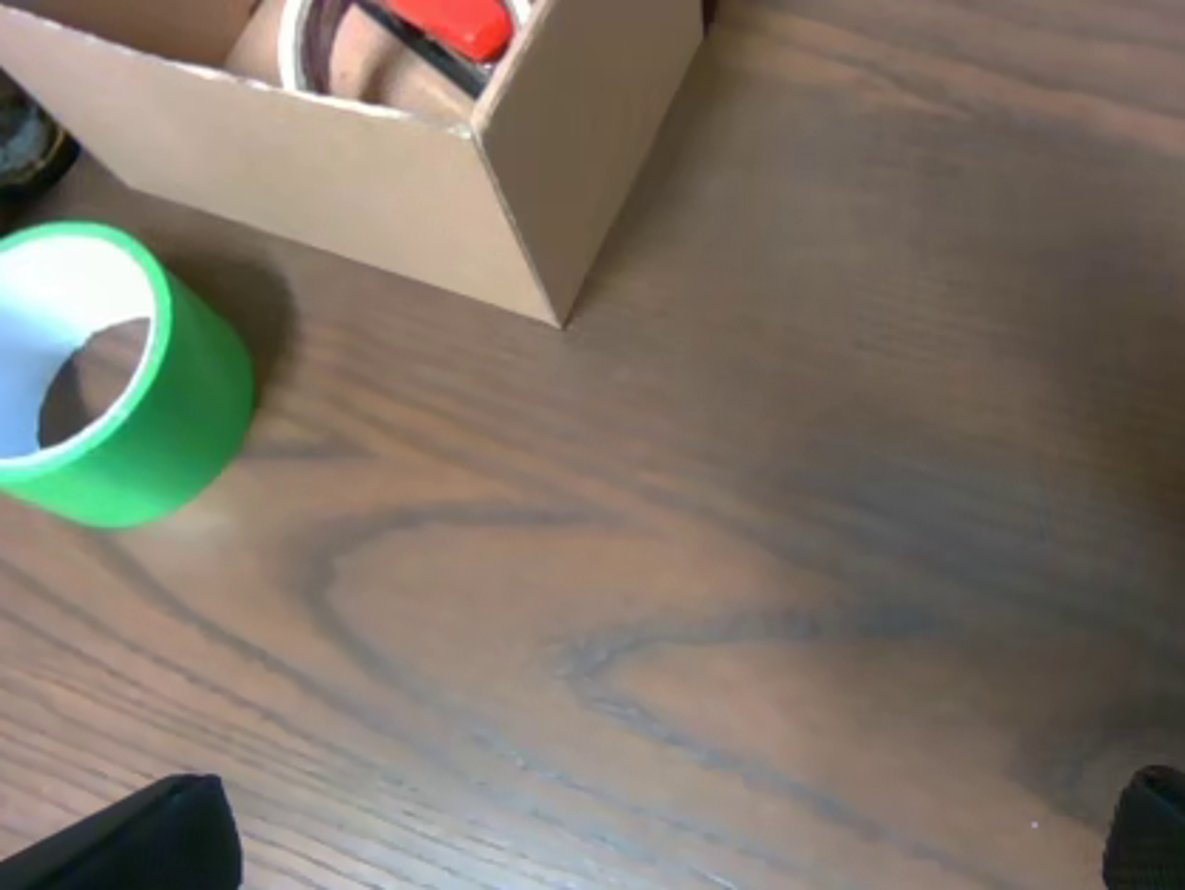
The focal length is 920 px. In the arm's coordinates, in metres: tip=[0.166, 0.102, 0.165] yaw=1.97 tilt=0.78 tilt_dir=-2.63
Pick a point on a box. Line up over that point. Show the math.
Box: at (469, 199)
Going straight down, the gripper lands at: (736, 838)
Offset right in the picture ~ -0.067 m
Offset up in the picture ~ 0.166 m
Picture right, in the arm's axes = (cos(yaw), sin(yaw)) = (cos(1.97), sin(1.97)) = (-0.389, 0.921)
Picture up, in the arm's axes = (-sin(yaw), cos(yaw)) = (-0.921, -0.389)
Move = offset right * picture right + offset up * picture up = -0.067 * (-0.389, 0.921) + 0.166 * (-0.921, -0.389) = (-0.127, -0.126) m
Target = tip + move = (0.166, 0.102) + (-0.127, -0.126) = (0.039, -0.024) m
Length of the move = sqrt((-0.127)**2 + (-0.126)**2) = 0.179 m
Lined up to begin with (within 0.02 m)? 0.179 >= 0.02, so no
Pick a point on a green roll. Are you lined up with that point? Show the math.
Green roll: at (66, 279)
Going straight down, the gripper lands at: (736, 838)
Offset right in the picture ~ -0.219 m
Offset up in the picture ~ 0.175 m
Picture right, in the arm's axes = (cos(yaw), sin(yaw)) = (cos(1.97), sin(1.97)) = (-0.389, 0.921)
Picture up, in the arm's axes = (-sin(yaw), cos(yaw)) = (-0.921, -0.389)
Move = offset right * picture right + offset up * picture up = -0.219 * (-0.389, 0.921) + 0.175 * (-0.921, -0.389) = (-0.076, -0.270) m
Target = tip + move = (0.166, 0.102) + (-0.076, -0.270) = (0.090, -0.168) m
Length of the move = sqrt((-0.076)**2 + (-0.270)**2) = 0.280 m
Lined up (within 0.02 m)? 0.280 >= 0.02, so no
